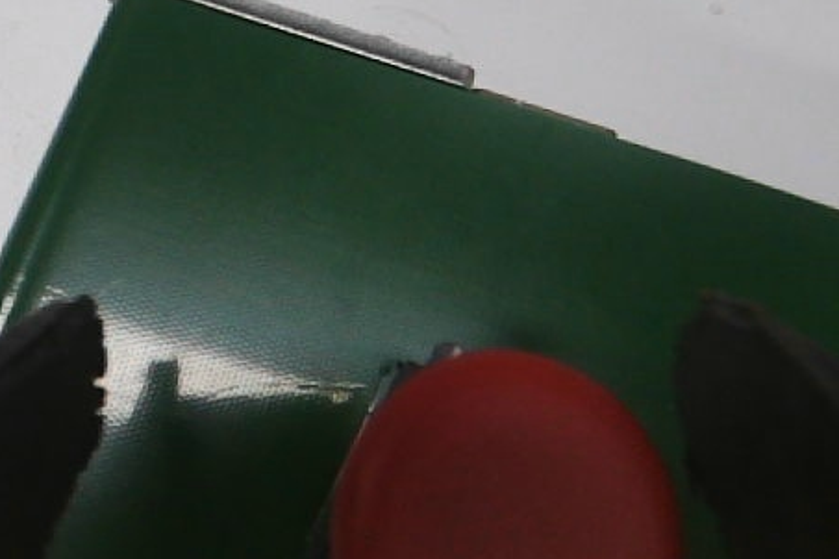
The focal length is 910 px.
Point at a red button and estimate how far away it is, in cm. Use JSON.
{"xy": [502, 502], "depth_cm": 10.8}
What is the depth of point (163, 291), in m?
0.174
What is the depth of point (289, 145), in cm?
18.5
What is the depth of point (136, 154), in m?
0.181
